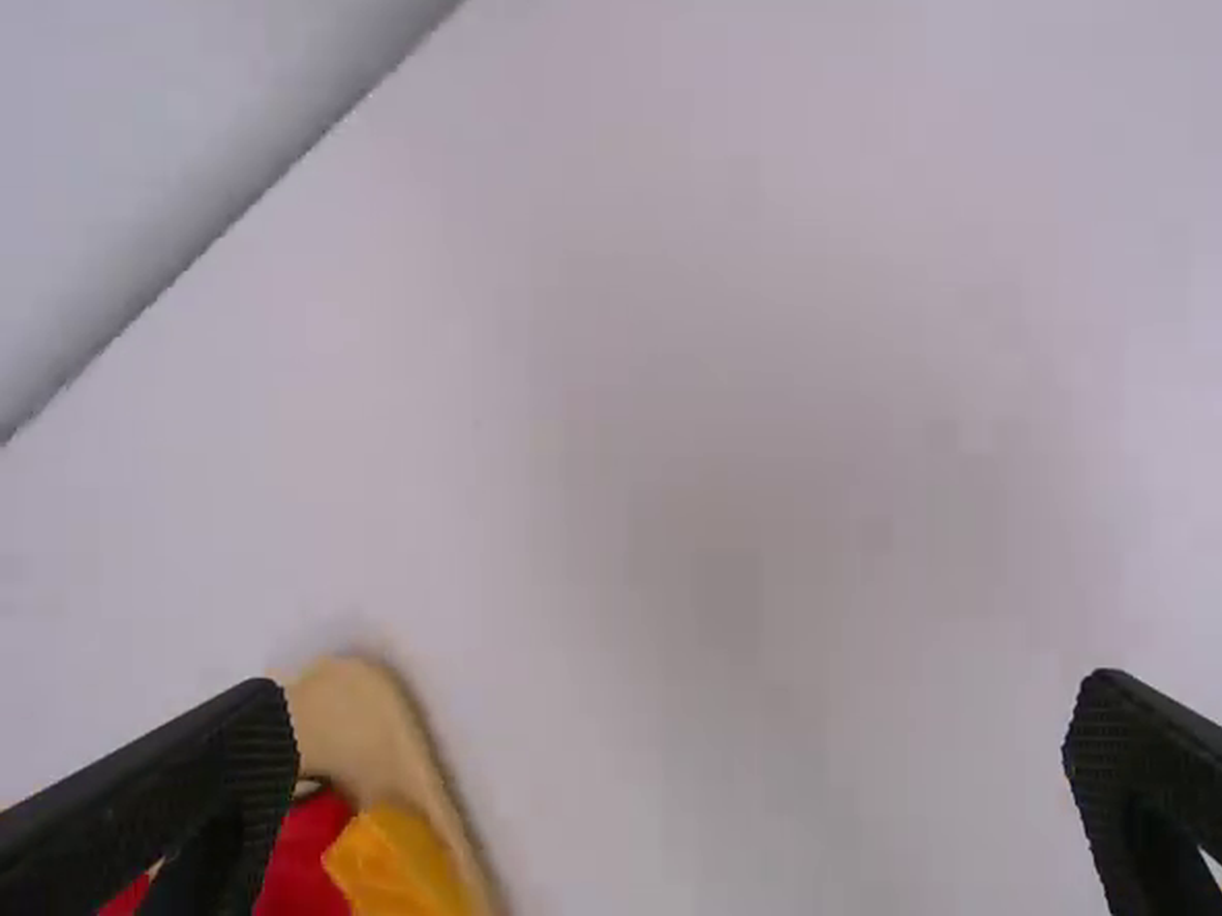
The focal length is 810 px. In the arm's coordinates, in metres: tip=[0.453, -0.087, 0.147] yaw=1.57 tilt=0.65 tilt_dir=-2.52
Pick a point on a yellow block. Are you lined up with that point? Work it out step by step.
Yellow block: at (387, 863)
Going straight down, the gripper lands at: (907, 566)
Gap right in the image: about -0.190 m
Gap up in the image: about -0.117 m
Image right, in the arm's axes = (cos(yaw), sin(yaw)) = (cos(1.57), sin(1.57)) = (0.001, 1.000)
Image up, in the arm's axes = (-sin(yaw), cos(yaw)) = (-1.000, 0.001)
Move = gap right * image right + gap up * image up = -0.190 * (0.001, 1.000) + (-0.117) * (-1.000, 0.001) = (0.117, -0.190) m
New position = tip + move = (0.453, -0.087) + (0.117, -0.190) = (0.570, -0.277) m
Length of the move = sqrt(0.117^2 + (-0.190)^2) = 0.223 m
Lined up (within 0.02 m)? 0.223 >= 0.02, so no
